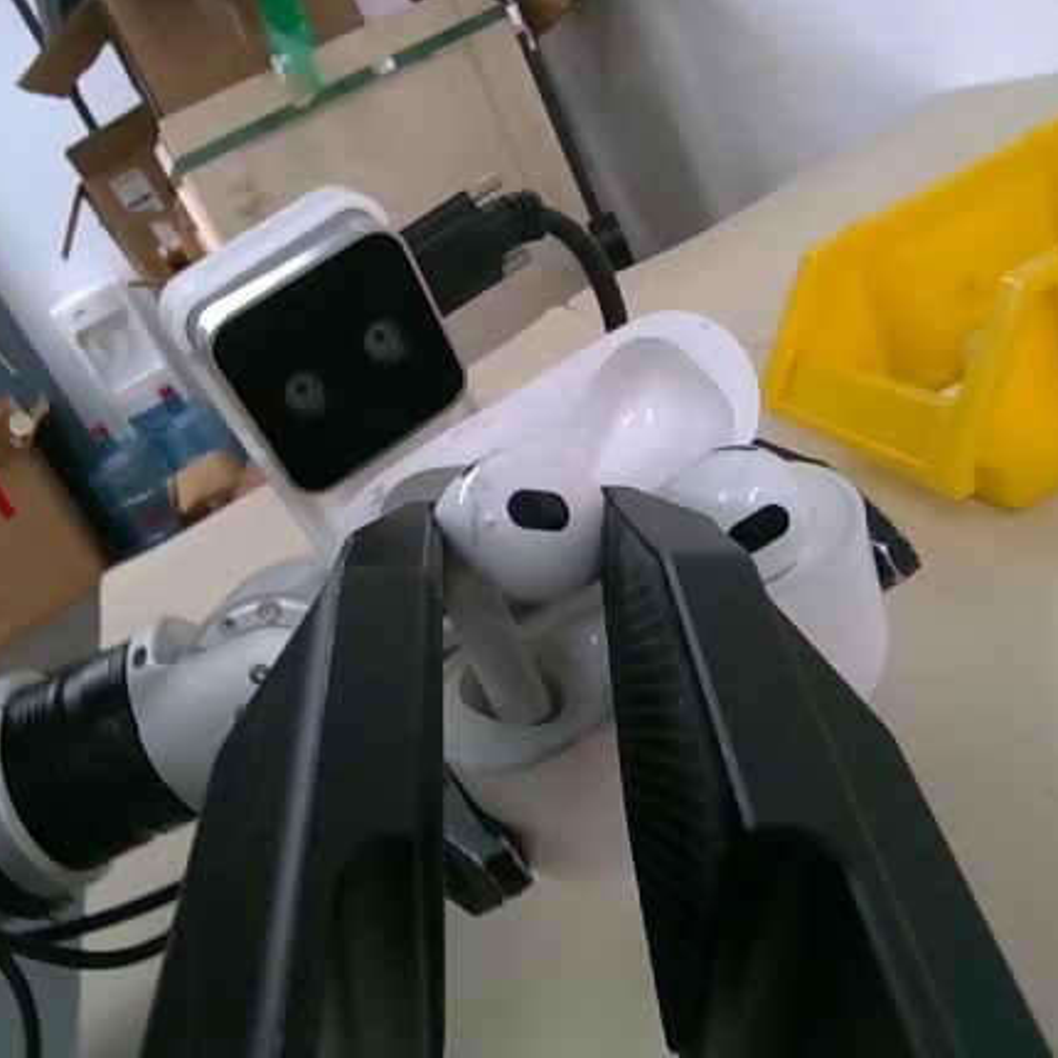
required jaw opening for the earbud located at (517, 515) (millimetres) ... 16
